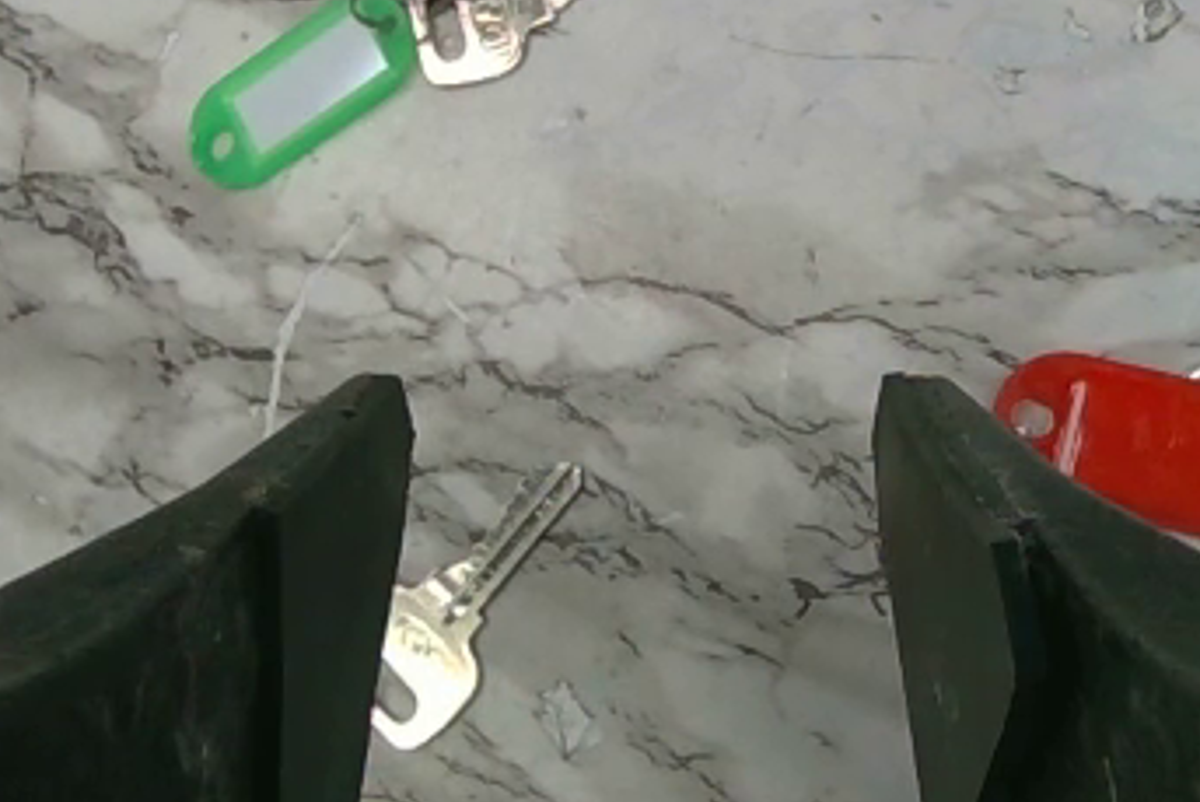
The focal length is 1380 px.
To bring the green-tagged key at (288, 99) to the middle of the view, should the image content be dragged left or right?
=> Right
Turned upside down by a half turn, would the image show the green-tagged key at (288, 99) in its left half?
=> No
